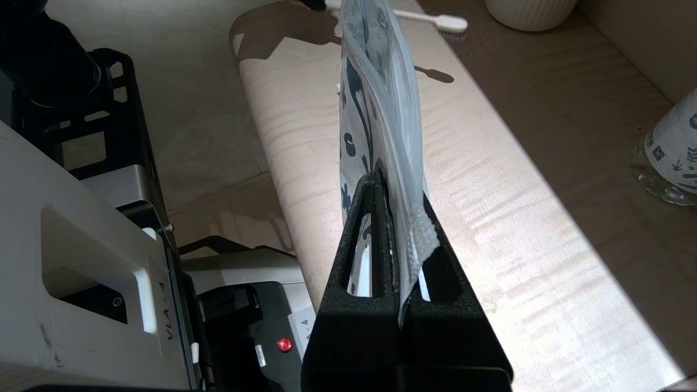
From the camera, how far is the spot at (619, 173), in millimeters? Answer in a sentence. It's 307 mm away.
How much distance separates the camera from the spot at (137, 43), in millimeters? Answer in a sentence. The depth is 1522 mm.
Length of the straight line joining the spot at (64, 274) and the spot at (506, 162), in millimeters? Tell me briefly. Straight line: 377 mm.
